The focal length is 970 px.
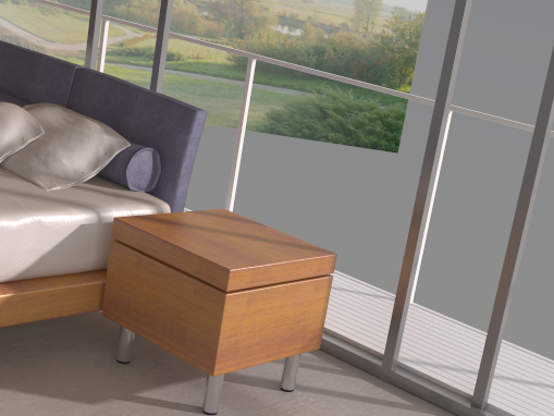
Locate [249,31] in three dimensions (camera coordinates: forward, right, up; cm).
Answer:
(2399, -65, 434)

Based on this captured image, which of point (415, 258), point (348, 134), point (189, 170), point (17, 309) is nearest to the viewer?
point (17, 309)

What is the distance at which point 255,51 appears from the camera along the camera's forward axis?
24126 mm

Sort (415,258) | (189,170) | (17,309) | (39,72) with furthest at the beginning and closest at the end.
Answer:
(39,72) > (189,170) > (415,258) > (17,309)

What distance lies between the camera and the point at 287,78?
2439 centimetres

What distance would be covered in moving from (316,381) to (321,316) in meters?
0.34

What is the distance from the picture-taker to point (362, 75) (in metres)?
24.6

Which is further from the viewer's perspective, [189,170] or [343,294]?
[343,294]

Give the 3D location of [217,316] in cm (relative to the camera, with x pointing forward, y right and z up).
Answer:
(327, -20, -37)

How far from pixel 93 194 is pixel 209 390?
963 mm

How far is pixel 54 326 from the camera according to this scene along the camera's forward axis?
4.00 meters

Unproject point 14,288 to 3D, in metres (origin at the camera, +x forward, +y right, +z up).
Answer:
(3.48, -0.92, -0.28)

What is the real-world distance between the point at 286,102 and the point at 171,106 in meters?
20.5

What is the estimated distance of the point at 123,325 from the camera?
3.62m

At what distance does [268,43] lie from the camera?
24.1 m

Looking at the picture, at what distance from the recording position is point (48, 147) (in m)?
4.03

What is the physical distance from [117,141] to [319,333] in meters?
1.18

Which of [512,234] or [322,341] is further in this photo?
[322,341]

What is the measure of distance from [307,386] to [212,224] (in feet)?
2.42

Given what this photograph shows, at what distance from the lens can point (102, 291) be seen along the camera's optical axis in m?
3.72

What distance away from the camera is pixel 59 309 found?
3.60m

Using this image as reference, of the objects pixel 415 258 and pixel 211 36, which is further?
pixel 211 36

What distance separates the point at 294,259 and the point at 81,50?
69.3 feet
